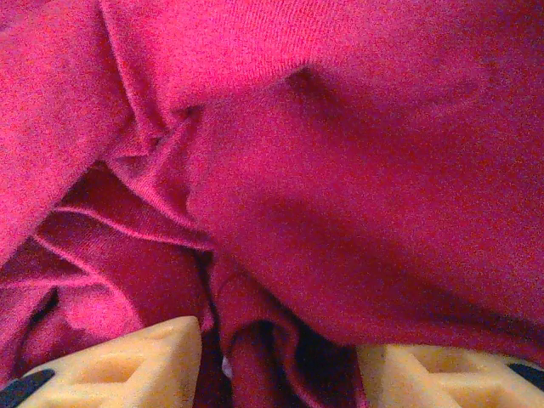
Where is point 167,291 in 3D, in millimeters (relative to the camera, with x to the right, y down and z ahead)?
(-33, 27, 101)

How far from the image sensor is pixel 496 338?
0.067m

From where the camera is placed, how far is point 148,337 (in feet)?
0.252

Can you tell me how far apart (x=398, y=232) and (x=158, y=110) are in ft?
0.225

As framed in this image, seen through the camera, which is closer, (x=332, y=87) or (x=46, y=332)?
(x=332, y=87)

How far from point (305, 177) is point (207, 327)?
5.9 cm

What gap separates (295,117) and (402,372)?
6.1 centimetres

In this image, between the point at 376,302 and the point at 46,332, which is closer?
the point at 376,302

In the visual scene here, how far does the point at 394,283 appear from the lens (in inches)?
3.01

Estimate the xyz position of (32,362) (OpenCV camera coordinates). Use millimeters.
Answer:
(-80, 52, 109)

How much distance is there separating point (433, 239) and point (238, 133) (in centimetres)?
5.3

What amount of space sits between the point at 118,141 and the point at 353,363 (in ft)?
0.295

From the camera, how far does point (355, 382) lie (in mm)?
88

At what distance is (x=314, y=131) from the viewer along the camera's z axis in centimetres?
8.2

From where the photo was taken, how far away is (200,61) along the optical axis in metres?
0.080

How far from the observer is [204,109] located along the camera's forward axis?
90 millimetres

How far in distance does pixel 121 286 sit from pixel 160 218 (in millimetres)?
22

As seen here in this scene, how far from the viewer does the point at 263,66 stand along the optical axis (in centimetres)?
7.7

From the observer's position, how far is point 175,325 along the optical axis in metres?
0.083

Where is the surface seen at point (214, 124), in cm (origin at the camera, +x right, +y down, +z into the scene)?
(-1.6, -2.1, 9.0)
